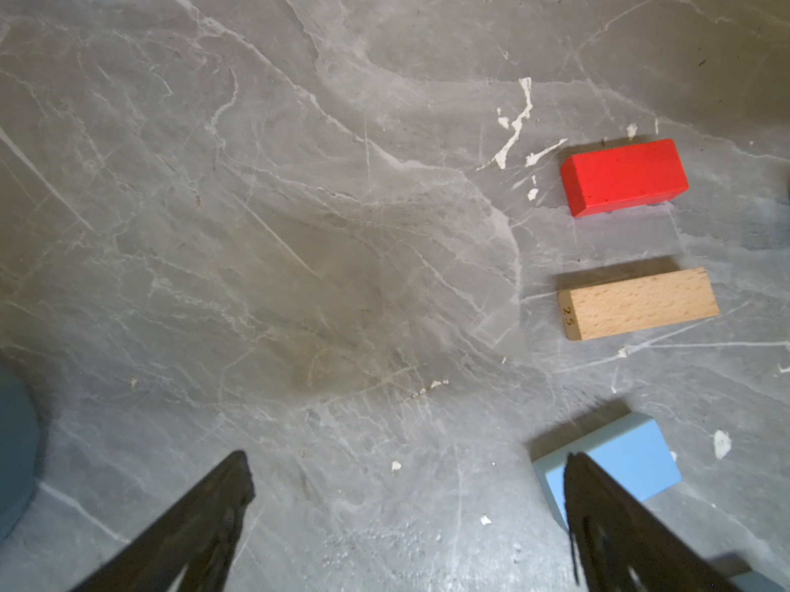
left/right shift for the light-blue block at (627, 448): 4.1 inches to the right.
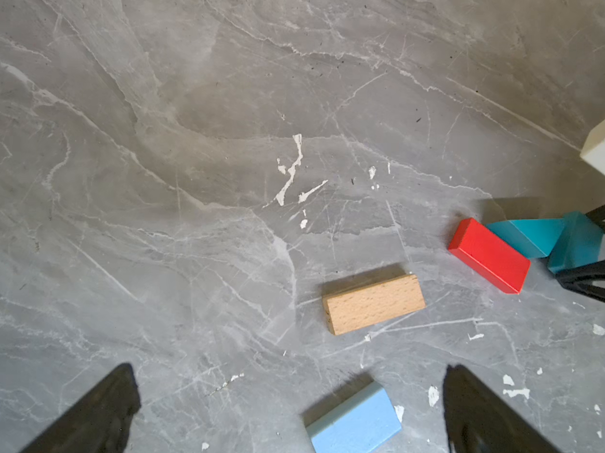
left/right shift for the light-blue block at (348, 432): 1.7 inches to the right.
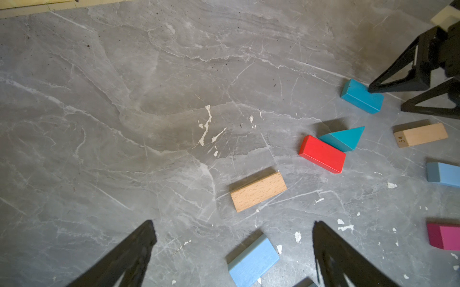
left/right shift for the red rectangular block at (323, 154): 5.2 inches to the right.
